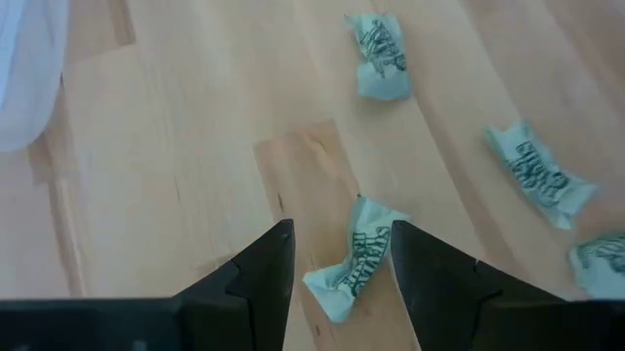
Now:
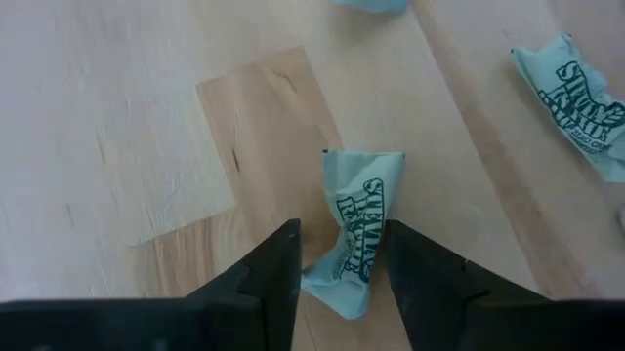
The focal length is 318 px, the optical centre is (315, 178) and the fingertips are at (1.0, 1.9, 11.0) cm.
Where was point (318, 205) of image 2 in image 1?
[340, 238]
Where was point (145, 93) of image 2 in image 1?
[214, 149]
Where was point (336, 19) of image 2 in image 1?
[358, 102]
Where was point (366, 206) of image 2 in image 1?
[373, 243]
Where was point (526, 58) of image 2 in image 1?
[496, 136]
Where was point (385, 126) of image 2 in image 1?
[393, 182]
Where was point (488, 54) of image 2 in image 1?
[469, 131]
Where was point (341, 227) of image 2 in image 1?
[349, 252]
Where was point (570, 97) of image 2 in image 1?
[528, 165]
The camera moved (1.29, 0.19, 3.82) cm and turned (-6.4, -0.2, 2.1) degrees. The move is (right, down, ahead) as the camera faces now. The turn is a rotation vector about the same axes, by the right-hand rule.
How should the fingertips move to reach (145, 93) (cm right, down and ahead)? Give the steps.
Match in image 1: (214, 149)
Lens distortion: small
Corrected for the turn = (214, 149) rotated by (6.4, 0.2, -2.1) degrees = (212, 117)
Disparity in x = 212 - 145 = 67 px
Pixels from centre = 212 - 315 = -103 px
Depth = (focal length · move right - pixels from centre · move ahead) / disparity = (318 · 1.29 - (-103) · 3.82) / 67 = (410.22 - (-393.46)) / 67 = 803.68 / 67 = 12.0 cm
Right of the camera = (x - centre x) · depth / focal length = (145 - 315) · 12.0 / 318 = -6.4 cm
Down from the camera = (y - centre y) · depth / focal length = (93 - 178) · 12.0 / 318 = -3.2 cm
Offset = (right, down, depth) - fingertips = (-6.4, -3.2, 12.0) - (1.0, 1.9, 11.0) = (-7.4, -5.1, 1.0) cm
If I closed now, would that point be between the fingertips? no
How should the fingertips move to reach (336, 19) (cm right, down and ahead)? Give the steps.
Match in image 1: (358, 102)
Lens distortion: small
Corrected for the turn = (358, 102) rotated by (6.4, 0.2, -2.1) degrees = (357, 62)
Disparity in y = 62 - 19 = 43 px
Pixels from centre = 62 - 178 = -116 px
Depth = (focal length · move down - pixels from centre · move ahead) / disparity = (318 · 0.19 - (-116) · 3.82) / 43 = (60.42 - (-443.12)) / 43 = 503.54 / 43 = 11.7 cm
Right of the camera = (x - centre x) · depth / focal length = (336 - 315) · 11.7 / 318 = 0.8 cm
Down from the camera = (y - centre y) · depth / focal length = (19 - 178) · 11.7 / 318 = -5.8 cm
Offset = (right, down, depth) - fingertips = (0.8, -5.8, 11.7) - (1.0, 1.9, 11.0) = (-0.2, -7.7, 0.7) cm
If I closed now, would that point be between the fingertips? no
